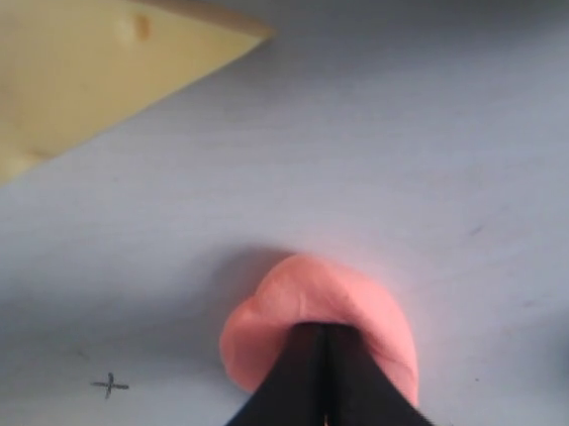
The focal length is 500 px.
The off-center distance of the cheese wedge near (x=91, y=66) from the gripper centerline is 36mm to the left.
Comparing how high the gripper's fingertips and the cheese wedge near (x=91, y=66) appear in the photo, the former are lower.
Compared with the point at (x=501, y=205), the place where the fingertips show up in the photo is lower.
